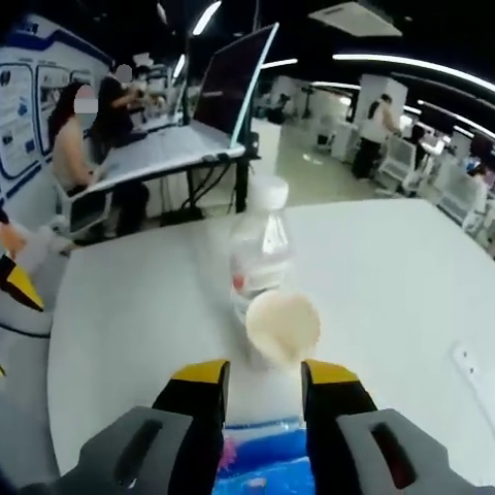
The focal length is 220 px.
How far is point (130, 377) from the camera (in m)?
0.188
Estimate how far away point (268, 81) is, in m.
3.359
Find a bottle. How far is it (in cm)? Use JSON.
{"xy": [261, 243], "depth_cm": 17.7}
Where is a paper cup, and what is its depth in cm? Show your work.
Pixel: (283, 324)
Opposite edges: (244, 322), (320, 333)
Apparent size = √((320 − 244)² + (333 − 322)²) = 77 px
Physical size ≈ 6.5 cm
Distance from the camera = focal length × physical size / apparent size = 220 × 6.5 / 77 = 18.6 cm
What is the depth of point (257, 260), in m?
0.183
